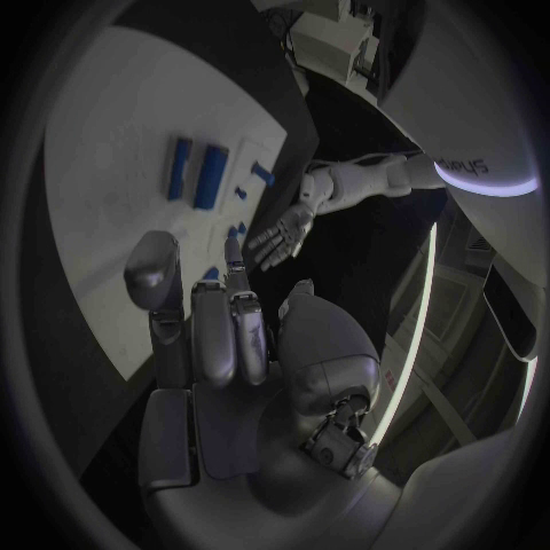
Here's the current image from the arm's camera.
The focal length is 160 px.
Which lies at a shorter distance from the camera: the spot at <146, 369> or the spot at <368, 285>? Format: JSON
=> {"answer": "spot at <146, 369>"}
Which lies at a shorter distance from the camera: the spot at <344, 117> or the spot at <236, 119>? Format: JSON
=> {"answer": "spot at <236, 119>"}
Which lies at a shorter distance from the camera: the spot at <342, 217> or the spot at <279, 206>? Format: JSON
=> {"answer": "spot at <279, 206>"}
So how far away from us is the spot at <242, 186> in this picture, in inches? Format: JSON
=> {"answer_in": 10.6}
